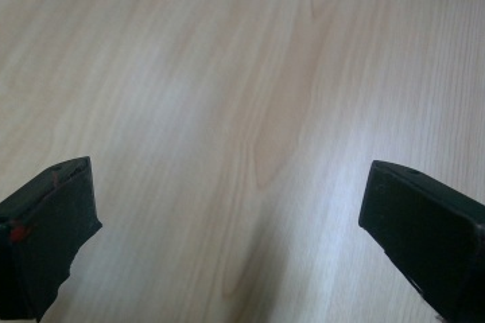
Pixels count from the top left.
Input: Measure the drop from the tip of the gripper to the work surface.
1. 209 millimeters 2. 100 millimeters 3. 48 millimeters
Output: 3.
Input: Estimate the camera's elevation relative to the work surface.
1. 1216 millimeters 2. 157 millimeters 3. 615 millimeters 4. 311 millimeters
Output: 2.
